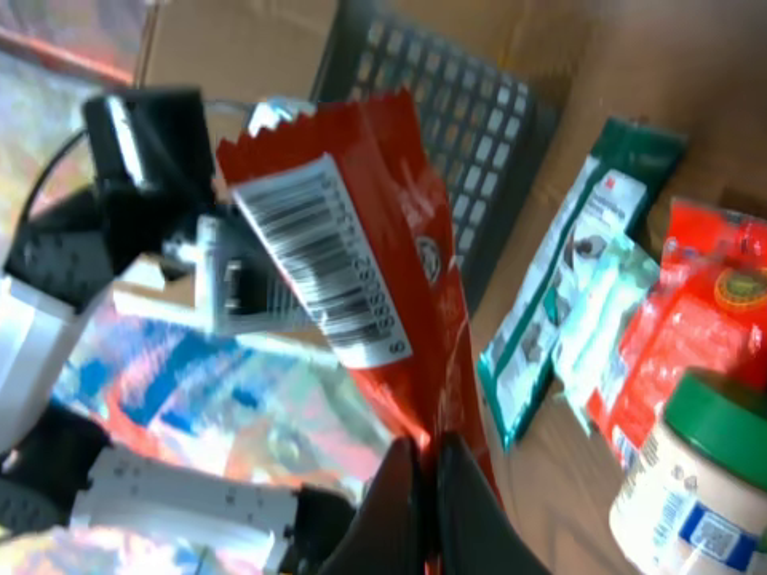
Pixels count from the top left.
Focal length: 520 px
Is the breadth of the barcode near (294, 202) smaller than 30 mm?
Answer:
yes
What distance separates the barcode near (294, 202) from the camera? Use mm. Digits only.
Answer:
78
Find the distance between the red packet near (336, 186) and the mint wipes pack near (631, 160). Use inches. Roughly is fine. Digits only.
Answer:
16
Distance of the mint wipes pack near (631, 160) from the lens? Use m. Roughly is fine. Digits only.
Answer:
0.42
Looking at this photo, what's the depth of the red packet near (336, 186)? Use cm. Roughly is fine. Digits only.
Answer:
8
